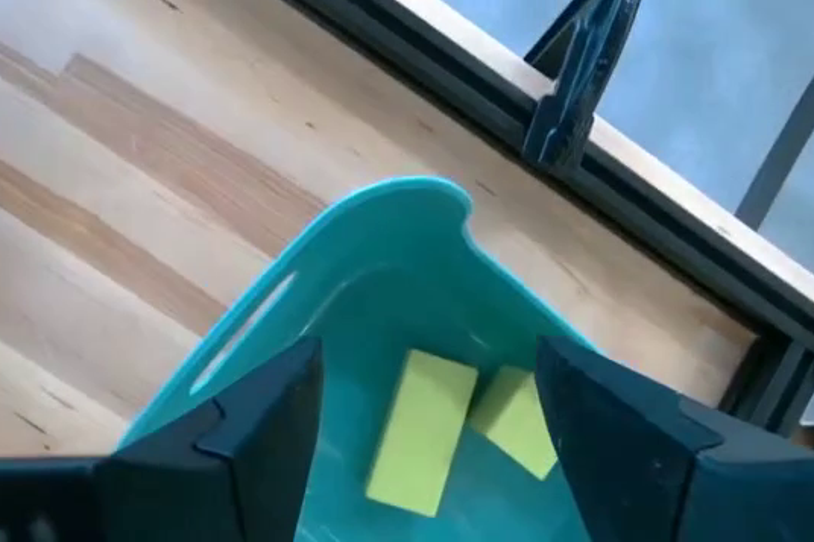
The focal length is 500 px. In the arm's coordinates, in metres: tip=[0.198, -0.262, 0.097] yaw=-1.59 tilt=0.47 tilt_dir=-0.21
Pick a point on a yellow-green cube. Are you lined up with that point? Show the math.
Yellow-green cube: at (427, 418)
Spot straight below the gripper: (389, 336)
Offset right in the picture ≈ 0.015 m
Offset up in the picture ≈ -0.033 m
Picture right, in the arm's axes = (cos(yaw), sin(yaw)) = (cos(-1.59), sin(-1.59)) = (-0.019, -1.000)
Picture up, in the arm's axes = (-sin(yaw), cos(yaw)) = (1.000, -0.019)
Move = offset right × picture right + offset up × picture up = 0.015 × (-0.019, -1.000) + (-0.033) × (1.000, -0.019) = (-0.033, -0.014) m
Goal = tip + move = (0.198, -0.262) + (-0.033, -0.014) = (0.165, -0.276) m
Length of the move = √((-0.033)² + (-0.014)²) = 0.036 m
Lined up (within 0.02 m)? 0.036 ≥ 0.02, so no
